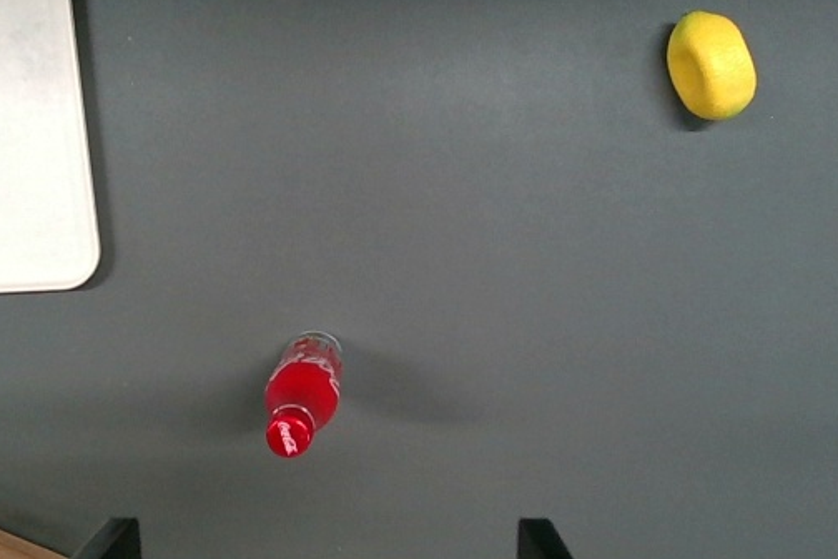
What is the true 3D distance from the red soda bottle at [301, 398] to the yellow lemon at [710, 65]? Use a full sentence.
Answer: In the real scene, the red soda bottle at [301, 398] and the yellow lemon at [710, 65] are separated by 15 inches, point to point.
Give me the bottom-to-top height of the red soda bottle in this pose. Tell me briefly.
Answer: The red soda bottle stands 7 inches high.
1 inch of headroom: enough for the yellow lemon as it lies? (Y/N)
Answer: N
